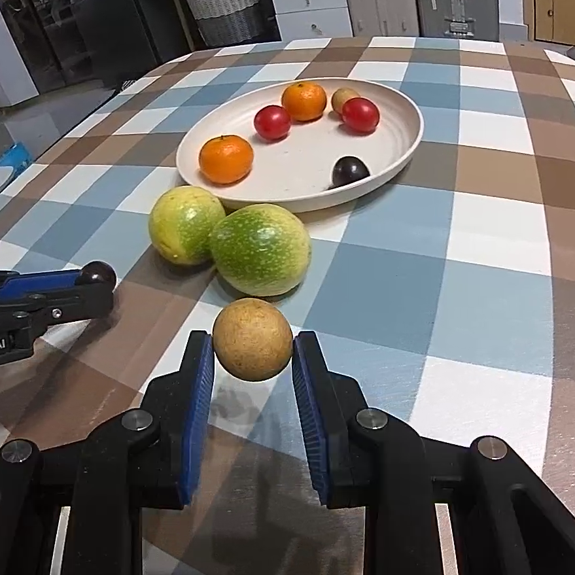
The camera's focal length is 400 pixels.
Operator: Should the photographer's focus distance for the tomato at (273, 119) be set nearer or farther compared with that for the rough tan round fruit at (252, 335)?
Robot: Farther
Operator: Flicking between left and right images of a stereo camera here, which would appear to jump more: the tomato at (273, 119) or the rough tan round fruit at (252, 335)?
Robot: The rough tan round fruit
